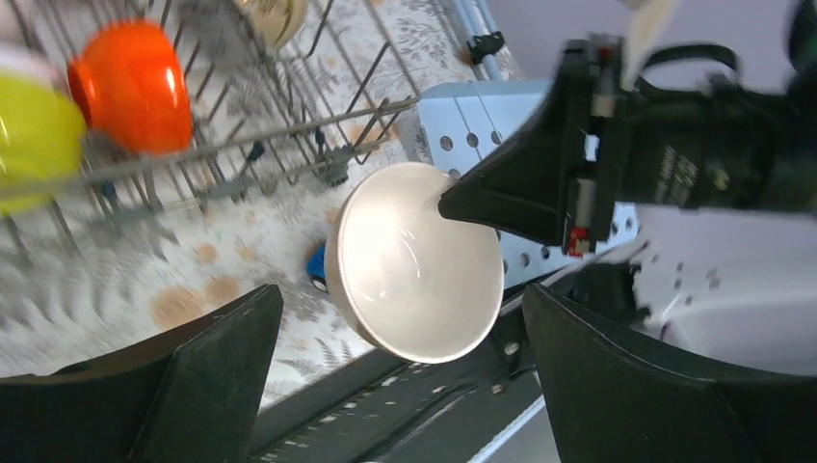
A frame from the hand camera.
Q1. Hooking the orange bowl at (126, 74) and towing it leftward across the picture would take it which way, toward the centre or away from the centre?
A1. away from the centre

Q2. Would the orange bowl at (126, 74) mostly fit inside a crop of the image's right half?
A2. no

